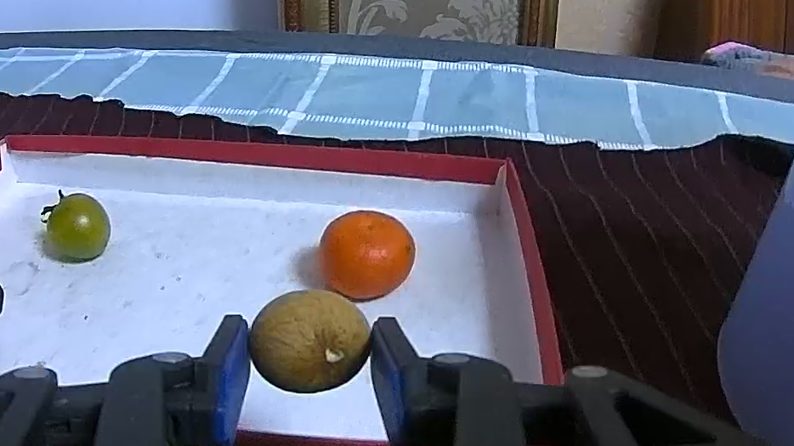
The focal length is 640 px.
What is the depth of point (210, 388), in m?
0.097
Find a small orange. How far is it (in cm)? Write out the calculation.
Position in the image: (365, 247)
Opposite edges: (320, 255), (415, 255)
Apparent span = 415 - 320 = 95 px
Physical span ~ 4.3 cm
Distance = focal length * physical span / apparent span = 640 * 4.3 / 95 = 29.0 cm
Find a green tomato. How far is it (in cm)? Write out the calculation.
Position in the image: (76, 221)
Opposite edges: (76, 193), (76, 260)
Apparent span = 260 - 193 = 67 px
Physical span ~ 3.5 cm
Distance = focal length * physical span / apparent span = 640 * 3.5 / 67 = 33.4 cm
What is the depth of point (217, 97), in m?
0.528
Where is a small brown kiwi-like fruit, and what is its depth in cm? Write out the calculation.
Position in the image: (309, 340)
Opposite edges: (309, 290), (309, 392)
Apparent span = 392 - 290 = 102 px
Physical span ~ 2.3 cm
Distance = focal length * physical span / apparent span = 640 * 2.3 / 102 = 14.4 cm
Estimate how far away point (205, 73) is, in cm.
56.7
